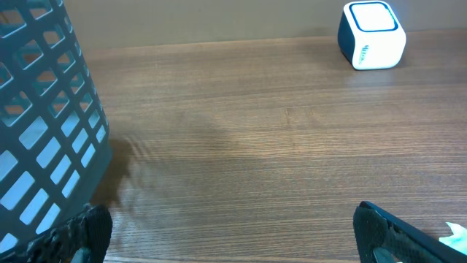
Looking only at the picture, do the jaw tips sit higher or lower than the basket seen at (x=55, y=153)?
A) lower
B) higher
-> A) lower
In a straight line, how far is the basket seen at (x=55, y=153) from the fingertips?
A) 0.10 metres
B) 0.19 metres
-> B) 0.19 metres
